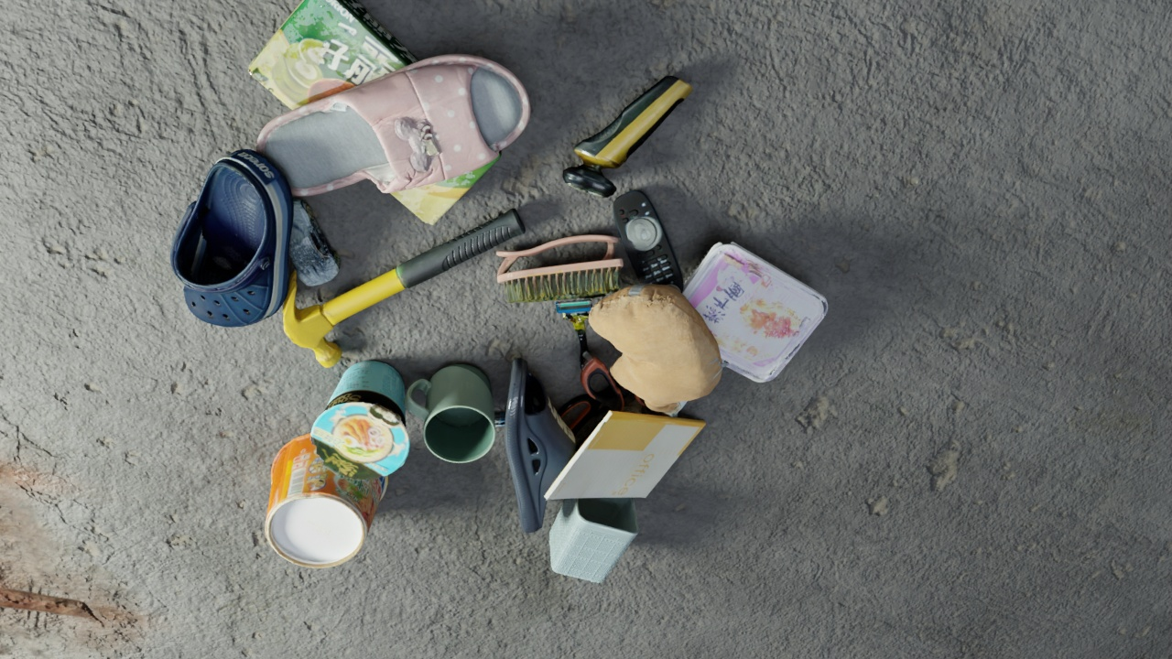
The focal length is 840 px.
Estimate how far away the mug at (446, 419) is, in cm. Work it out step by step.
Edges: (453, 363), (453, 463)
True size: about 12.0 cm
Apparent size = 463 - 363 = 100 px
Depth = focal length * true size / apparent size = 840 * 12.0 / 100 = 100.8 cm
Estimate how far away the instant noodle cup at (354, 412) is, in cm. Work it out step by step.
Edges: (361, 361), (361, 479)
True size: about 14.1 cm
Apparent size = 479 - 361 = 118 px
Depth = focal length * true size / apparent size = 840 * 14.1 / 118 = 100.4 cm
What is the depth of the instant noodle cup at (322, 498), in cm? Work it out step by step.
Edges: (314, 445), (272, 548)
True size: about 14.2 cm
Apparent size = sqrt((314 - 272)^2 + (548 - 445)^2) = 111 px
Depth = focal length * true size / apparent size = 840 * 14.2 / 111 = 107.5 cm
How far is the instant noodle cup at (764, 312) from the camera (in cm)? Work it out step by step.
Edges: (691, 276), (800, 348)
True size: about 15.9 cm
Apparent size = sqrt((800 - 691)^2 + (348 - 276)^2) = 131 px
Depth = focal length * true size / apparent size = 840 * 15.9 / 131 = 102.0 cm
